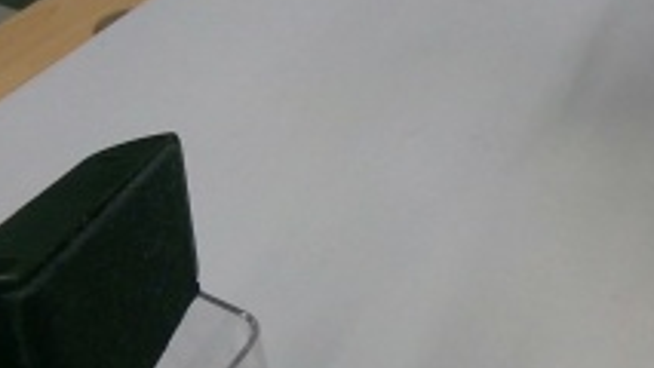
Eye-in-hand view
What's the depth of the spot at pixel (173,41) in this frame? About 46 centimeters
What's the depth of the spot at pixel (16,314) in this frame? About 7 centimeters
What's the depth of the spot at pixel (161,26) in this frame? About 47 centimeters
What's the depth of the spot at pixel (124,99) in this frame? About 42 centimeters
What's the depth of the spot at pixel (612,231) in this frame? About 32 centimeters
